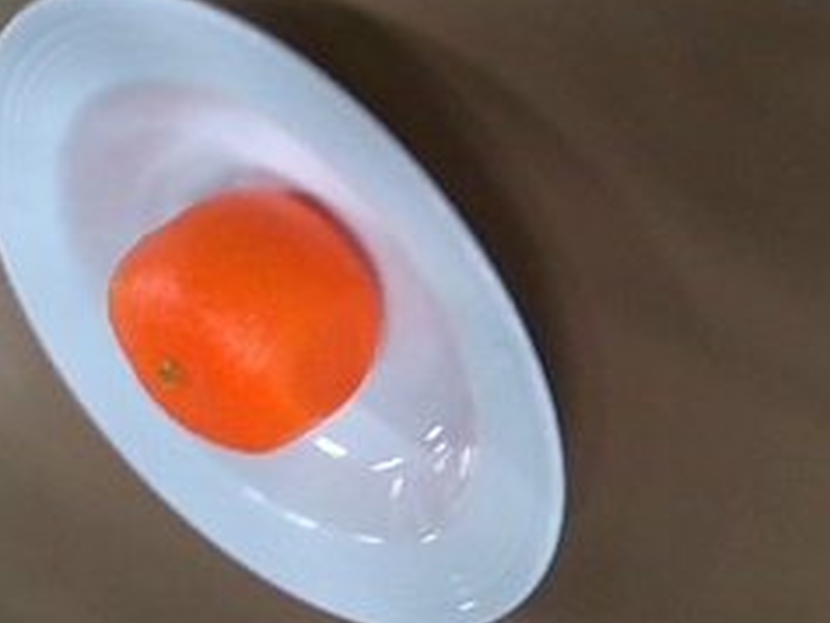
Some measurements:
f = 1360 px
The true width of the orange is 73 mm.
The plate at pixel (131, 99) and the orange at pixel (243, 309) are 72 mm apart.
